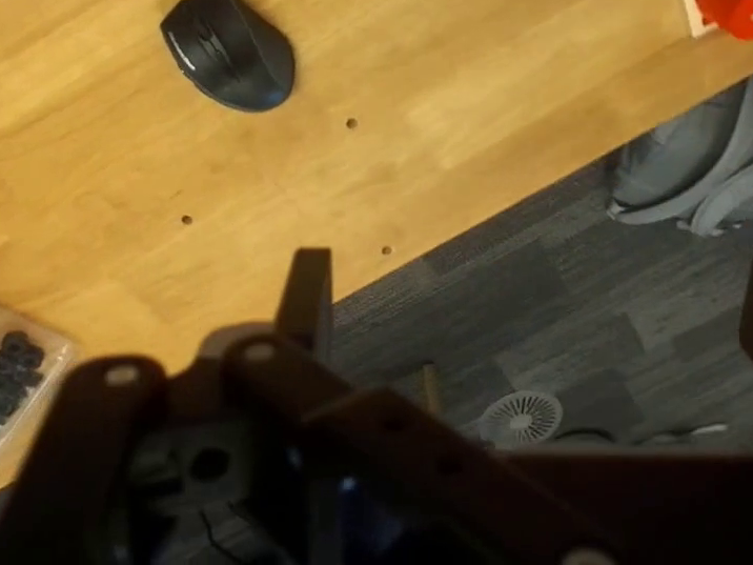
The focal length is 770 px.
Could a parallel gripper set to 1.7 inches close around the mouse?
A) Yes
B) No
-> B) No
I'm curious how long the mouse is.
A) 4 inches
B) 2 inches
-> A) 4 inches
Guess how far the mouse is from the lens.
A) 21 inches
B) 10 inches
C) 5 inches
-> A) 21 inches
